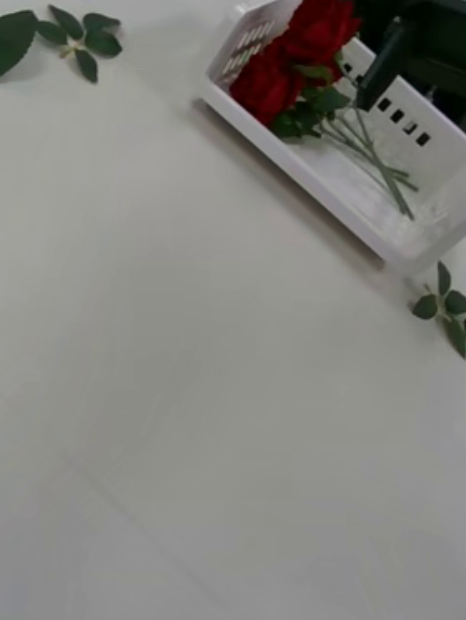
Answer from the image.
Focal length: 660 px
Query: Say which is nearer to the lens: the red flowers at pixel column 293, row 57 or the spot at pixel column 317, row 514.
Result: The spot at pixel column 317, row 514
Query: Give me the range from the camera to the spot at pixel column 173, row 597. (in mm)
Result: Approx. 416 mm
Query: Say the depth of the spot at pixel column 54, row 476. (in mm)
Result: Approx. 412 mm
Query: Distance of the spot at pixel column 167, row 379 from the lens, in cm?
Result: Approx. 50.5 cm
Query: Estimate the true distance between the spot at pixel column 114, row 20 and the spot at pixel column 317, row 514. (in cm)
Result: Approx. 59.4 cm
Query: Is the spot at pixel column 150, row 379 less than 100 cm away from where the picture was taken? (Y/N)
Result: Y
